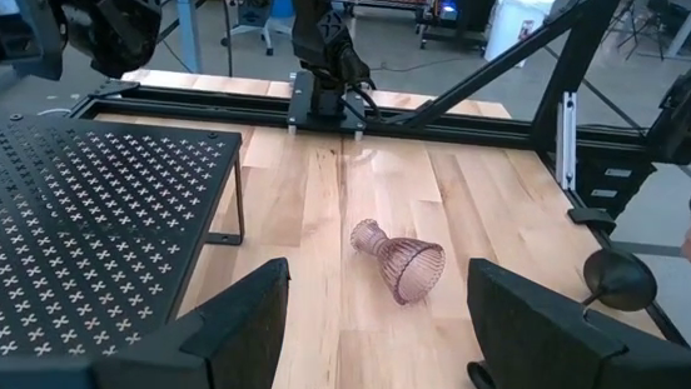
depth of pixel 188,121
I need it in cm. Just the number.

63.6

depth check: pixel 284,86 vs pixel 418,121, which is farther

pixel 284,86

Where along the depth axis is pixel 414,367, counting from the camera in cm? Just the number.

35.0

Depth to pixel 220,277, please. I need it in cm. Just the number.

40.5

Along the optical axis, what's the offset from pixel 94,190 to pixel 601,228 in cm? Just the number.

25.1

